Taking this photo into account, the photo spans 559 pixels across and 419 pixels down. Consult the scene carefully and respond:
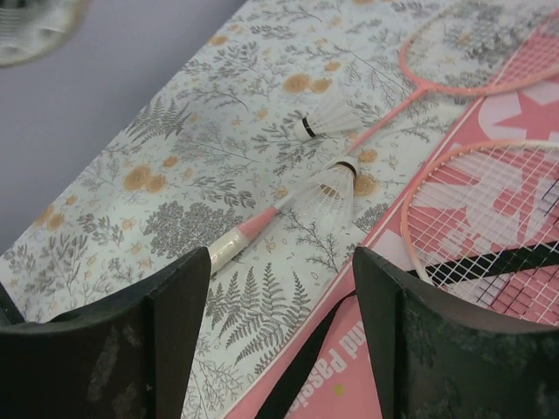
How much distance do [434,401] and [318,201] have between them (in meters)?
0.30

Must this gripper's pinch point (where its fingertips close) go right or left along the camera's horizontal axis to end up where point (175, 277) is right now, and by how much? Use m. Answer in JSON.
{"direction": "left", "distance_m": 0.032}

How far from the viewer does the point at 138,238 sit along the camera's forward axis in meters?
0.43

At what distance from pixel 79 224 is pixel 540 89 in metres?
0.58

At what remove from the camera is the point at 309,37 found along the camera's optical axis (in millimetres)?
531

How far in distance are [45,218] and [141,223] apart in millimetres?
189

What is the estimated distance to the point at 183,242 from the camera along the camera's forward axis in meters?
0.40

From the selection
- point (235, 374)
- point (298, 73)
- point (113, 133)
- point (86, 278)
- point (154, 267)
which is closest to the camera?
point (235, 374)

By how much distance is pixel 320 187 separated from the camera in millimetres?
377

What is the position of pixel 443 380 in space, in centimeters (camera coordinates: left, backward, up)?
(-3.1, -6.6, -3.3)

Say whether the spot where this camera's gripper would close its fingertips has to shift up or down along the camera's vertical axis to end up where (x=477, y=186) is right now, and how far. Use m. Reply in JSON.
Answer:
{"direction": "up", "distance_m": 0.044}

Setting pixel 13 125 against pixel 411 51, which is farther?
pixel 13 125

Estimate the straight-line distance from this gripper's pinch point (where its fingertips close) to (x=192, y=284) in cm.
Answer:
4.1

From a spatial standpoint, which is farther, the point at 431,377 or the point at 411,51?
the point at 411,51

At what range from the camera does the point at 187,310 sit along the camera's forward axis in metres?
0.12

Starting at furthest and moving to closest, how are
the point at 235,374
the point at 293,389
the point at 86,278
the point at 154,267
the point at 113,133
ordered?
the point at 113,133
the point at 86,278
the point at 154,267
the point at 235,374
the point at 293,389

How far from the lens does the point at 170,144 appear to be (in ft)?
1.66

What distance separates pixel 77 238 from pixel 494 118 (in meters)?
0.53

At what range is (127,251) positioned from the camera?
426 mm

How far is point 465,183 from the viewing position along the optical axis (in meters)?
0.31

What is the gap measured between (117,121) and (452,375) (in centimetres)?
66.6

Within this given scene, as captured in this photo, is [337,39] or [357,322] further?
[337,39]

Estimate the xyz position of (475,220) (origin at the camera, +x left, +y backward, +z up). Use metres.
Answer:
(-0.167, -0.295, -0.006)

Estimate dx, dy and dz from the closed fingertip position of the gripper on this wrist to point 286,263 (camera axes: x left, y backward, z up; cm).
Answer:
(-0.5, -19.9, -3.1)

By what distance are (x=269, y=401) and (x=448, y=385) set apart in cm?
22.9

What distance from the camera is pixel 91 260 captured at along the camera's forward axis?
43.9cm

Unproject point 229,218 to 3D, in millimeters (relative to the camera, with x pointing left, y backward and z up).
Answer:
(63, -400, -6)
